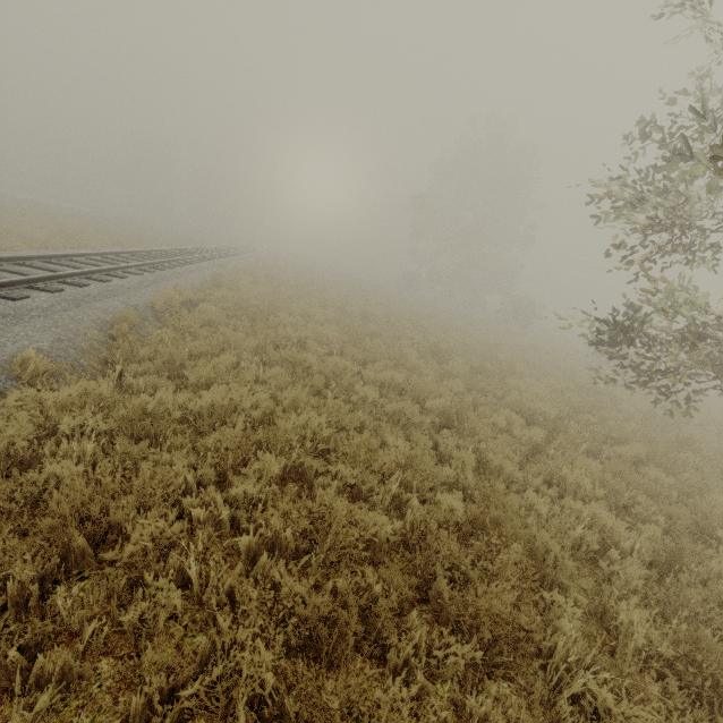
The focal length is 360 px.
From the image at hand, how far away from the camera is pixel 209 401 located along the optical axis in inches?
201

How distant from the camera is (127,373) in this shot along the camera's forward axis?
6.24 meters

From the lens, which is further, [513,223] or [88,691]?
[513,223]

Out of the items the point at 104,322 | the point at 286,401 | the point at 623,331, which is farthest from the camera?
the point at 623,331

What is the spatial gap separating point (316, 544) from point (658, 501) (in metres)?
6.20

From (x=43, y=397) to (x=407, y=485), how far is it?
461 cm

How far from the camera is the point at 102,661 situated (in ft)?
8.05

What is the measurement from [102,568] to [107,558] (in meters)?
0.53

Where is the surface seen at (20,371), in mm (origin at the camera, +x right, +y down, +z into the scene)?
(-4544, 128, 4841)

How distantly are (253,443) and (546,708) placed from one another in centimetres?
398

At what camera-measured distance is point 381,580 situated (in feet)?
10.5

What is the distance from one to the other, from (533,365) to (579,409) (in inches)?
225

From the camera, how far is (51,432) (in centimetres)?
425

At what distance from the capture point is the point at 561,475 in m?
5.79

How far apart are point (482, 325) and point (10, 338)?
25.9 metres

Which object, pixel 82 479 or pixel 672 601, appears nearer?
pixel 82 479

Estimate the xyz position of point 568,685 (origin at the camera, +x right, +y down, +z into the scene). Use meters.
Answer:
(1.66, 2.60, 2.92)

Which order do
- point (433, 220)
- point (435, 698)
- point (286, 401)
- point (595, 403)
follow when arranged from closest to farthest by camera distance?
1. point (435, 698)
2. point (286, 401)
3. point (595, 403)
4. point (433, 220)

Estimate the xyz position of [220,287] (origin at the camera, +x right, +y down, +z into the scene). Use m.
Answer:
(-6.13, -3.23, 15.77)

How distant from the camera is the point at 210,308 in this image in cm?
1144

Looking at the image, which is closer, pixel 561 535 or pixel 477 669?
pixel 477 669

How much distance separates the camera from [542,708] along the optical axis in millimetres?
2772
